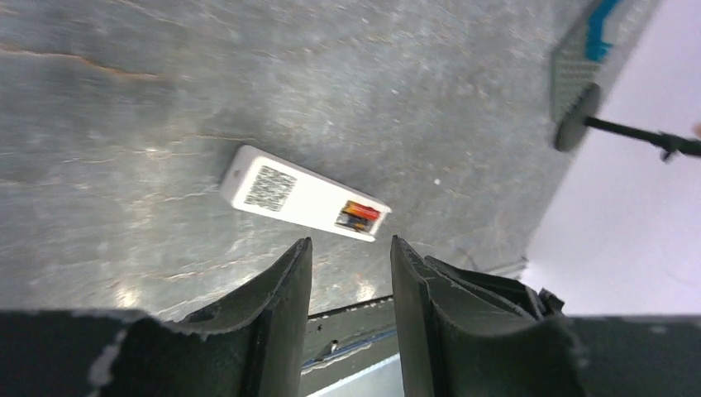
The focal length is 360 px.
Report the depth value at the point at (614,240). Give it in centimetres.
69.9 cm.
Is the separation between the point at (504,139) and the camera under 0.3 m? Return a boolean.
False
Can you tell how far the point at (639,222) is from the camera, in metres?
0.672 m.
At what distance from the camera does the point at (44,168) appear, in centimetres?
15.6 cm.
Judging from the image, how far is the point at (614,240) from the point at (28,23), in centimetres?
86.5 cm.
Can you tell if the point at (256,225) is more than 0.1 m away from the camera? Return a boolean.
True
